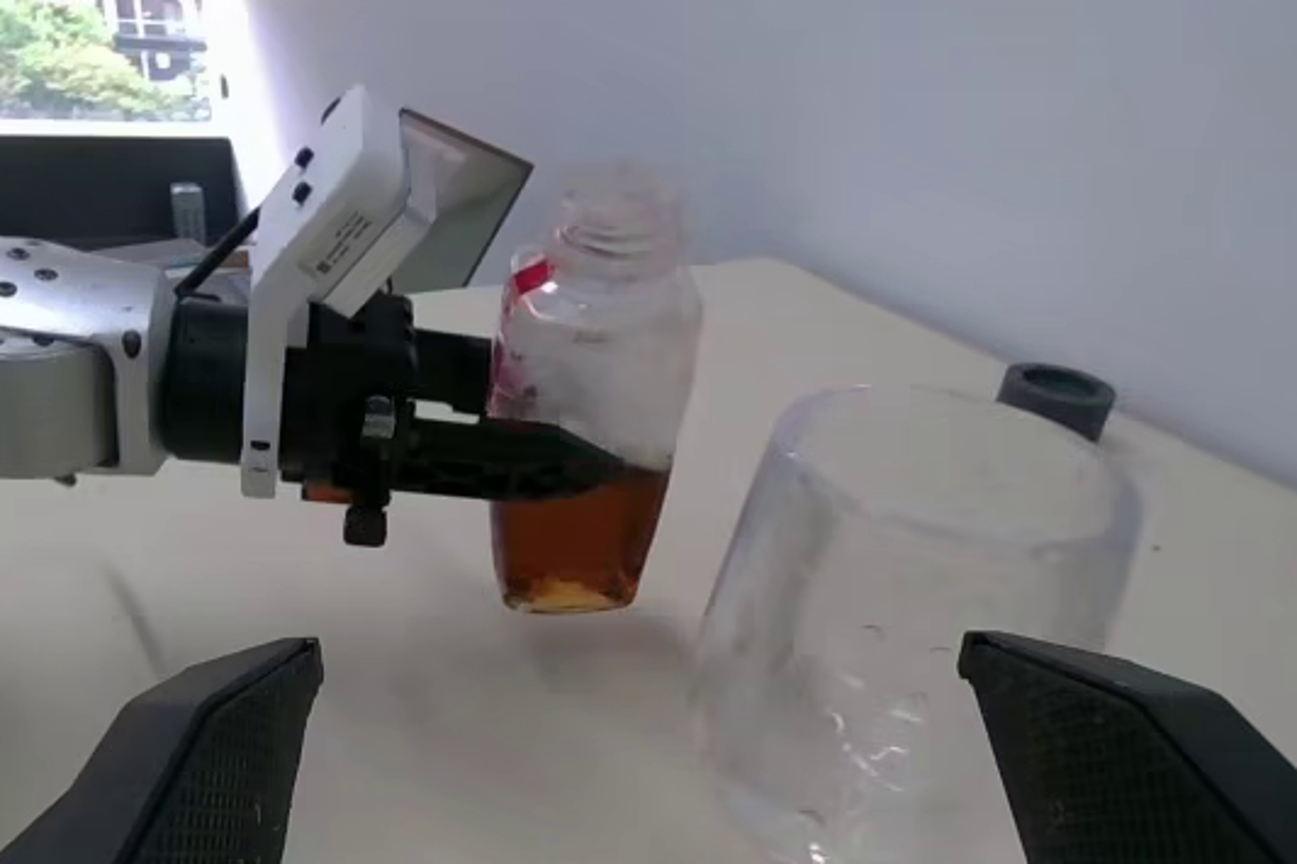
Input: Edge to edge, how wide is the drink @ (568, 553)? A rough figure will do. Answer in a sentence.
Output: The real width of the drink @ (568, 553) is roughly 6 centimetres.
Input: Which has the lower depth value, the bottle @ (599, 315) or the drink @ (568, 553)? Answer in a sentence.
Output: Measured from the camera, the closer of the bottle @ (599, 315) and the drink @ (568, 553) is the bottle.
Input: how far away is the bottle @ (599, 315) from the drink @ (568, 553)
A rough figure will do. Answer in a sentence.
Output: Between the drink @ (568, 553) and the bottle @ (599, 315), the distance is 9 centimetres.
